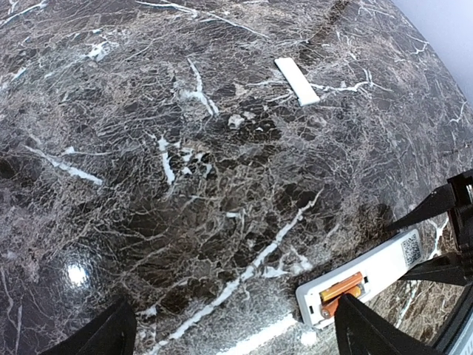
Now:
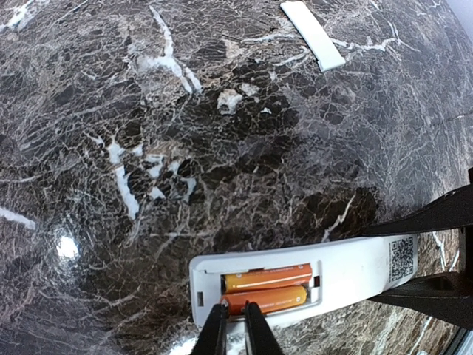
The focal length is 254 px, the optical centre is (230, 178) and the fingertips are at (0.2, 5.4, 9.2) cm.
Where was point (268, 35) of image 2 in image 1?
[264, 81]
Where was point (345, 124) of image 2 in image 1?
[316, 141]
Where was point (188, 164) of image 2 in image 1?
[208, 156]
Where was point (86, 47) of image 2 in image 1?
[146, 80]
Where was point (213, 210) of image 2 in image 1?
[221, 185]
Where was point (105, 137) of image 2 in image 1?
[157, 134]
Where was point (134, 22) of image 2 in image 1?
[178, 68]
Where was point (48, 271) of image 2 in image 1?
[104, 213]
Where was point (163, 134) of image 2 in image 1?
[193, 137]
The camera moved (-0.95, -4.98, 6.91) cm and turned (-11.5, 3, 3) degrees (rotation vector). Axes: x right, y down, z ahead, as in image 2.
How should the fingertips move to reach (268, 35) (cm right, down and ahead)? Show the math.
Match in image 1: (264, 81)
Lens distortion: noticeable, but triangulation still works here
Corrected for the turn = (264, 81) rotated by (11.5, -3, -3) degrees = (246, 16)
Shift in x = 246 - 268 = -22 px
Pixels from centre = 246 - 230 = 16 px
Depth = (focal length * move right - pixels from centre * move ahead) / shift = (254 * (-0.95) - 16 * 6.91) / (-22) = (-241.3 - 110.56) / (-22) = -351.86 / (-22) = 16.0 cm
Right of the camera: about 2.8 cm
Down from the camera: about -10.2 cm
From the fingertips = (right, down, depth) - fingertips = (2.8, -10.2, 16.0) - (0.2, 5.4, 9.2) = (2.6, -15.6, 6.8) cm
Would the fingertips close on that exact spot? no
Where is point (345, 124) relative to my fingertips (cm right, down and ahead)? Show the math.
Match in image 1: (316, 141)
Lens distortion: too large to triangulate
Depth: about 15.7 cm
Right of the camera: about 7.8 cm
Down from the camera: about -3.6 cm
From the fingertips = (right, down, depth) - fingertips = (7.8, -3.6, 15.7) - (0.2, 5.4, 9.2) = (7.6, -9.0, 6.5) cm
Would the fingertips close on that exact spot? no
